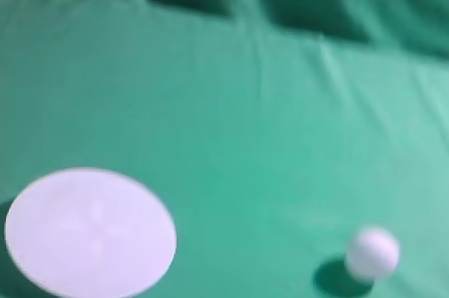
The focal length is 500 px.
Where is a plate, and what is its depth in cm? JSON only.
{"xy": [90, 236], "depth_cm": 35.8}
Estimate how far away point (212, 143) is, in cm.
47.4
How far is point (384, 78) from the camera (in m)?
0.644
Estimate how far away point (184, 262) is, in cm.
37.0
